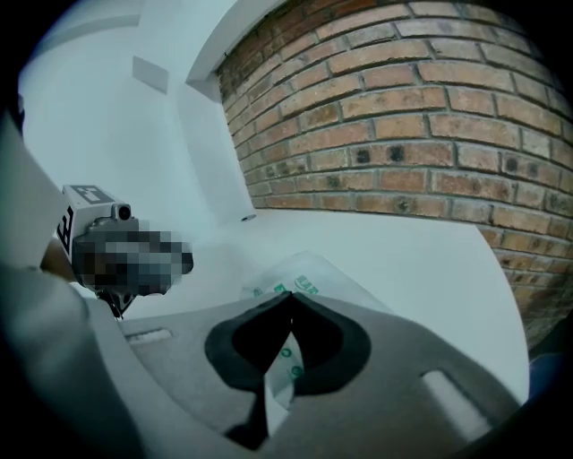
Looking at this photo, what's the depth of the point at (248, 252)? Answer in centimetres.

32.8 centimetres.

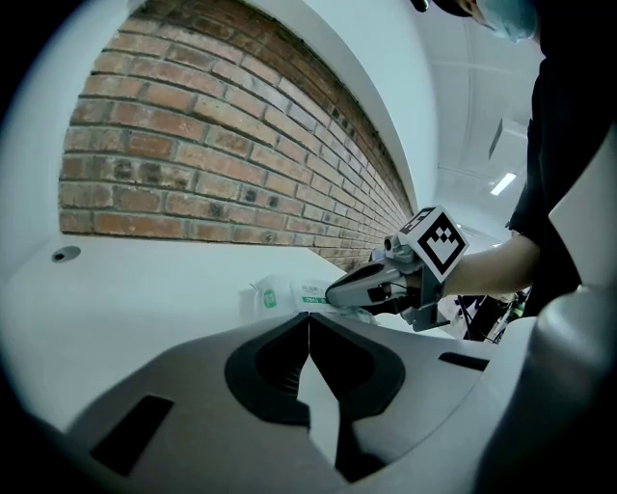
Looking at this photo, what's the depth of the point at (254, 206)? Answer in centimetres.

40.9 centimetres.

